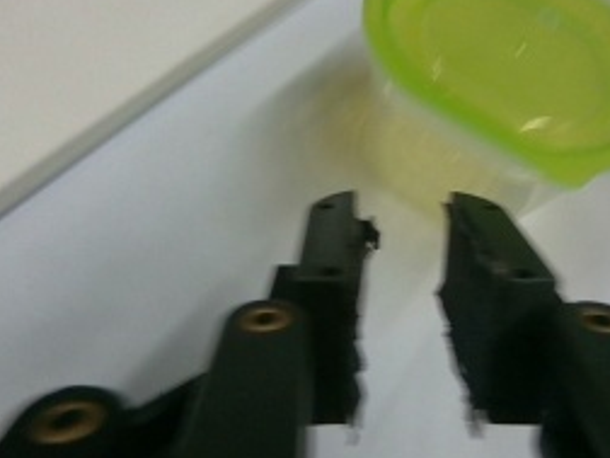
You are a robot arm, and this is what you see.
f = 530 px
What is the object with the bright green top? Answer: It looks like a clear plastic food container with a green lid.
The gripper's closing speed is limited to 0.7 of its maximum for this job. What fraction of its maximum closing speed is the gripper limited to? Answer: 0.7 of its maximum
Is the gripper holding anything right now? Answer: No, its jaws are open with nothing held between them.
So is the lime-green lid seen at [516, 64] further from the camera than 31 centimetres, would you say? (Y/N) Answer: N
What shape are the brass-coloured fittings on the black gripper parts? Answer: They are round, like small rings.
